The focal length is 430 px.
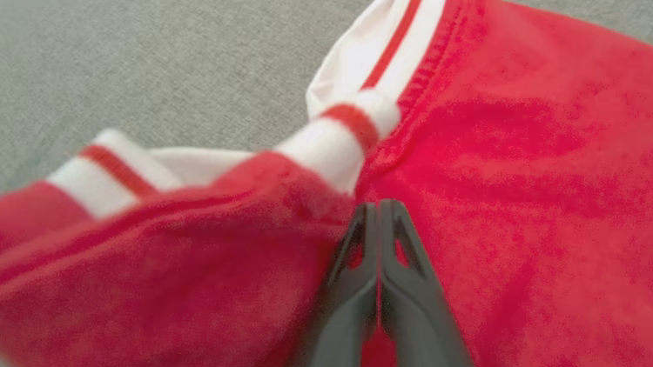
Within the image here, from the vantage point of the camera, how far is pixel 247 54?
0.698 ft

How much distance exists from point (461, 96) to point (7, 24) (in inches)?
13.82

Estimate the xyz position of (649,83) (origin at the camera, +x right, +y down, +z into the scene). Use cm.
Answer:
(9.1, -2.8, 11.2)

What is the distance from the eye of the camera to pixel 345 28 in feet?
0.66

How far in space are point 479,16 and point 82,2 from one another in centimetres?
28.1

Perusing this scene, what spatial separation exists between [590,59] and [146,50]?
0.712ft

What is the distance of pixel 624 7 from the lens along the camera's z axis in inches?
6.37

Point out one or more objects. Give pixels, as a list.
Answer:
- red garment (632, 216)

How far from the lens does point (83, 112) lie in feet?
0.78

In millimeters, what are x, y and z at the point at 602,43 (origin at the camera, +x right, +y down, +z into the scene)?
(84, -43, 123)

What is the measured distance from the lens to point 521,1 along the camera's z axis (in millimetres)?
179

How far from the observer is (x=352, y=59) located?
0.445 ft

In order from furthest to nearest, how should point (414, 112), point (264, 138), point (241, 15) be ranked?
point (241, 15) → point (264, 138) → point (414, 112)

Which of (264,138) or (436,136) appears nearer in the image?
(436,136)

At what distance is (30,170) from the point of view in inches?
9.03

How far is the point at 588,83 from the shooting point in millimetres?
116

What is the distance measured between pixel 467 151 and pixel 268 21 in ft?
0.46
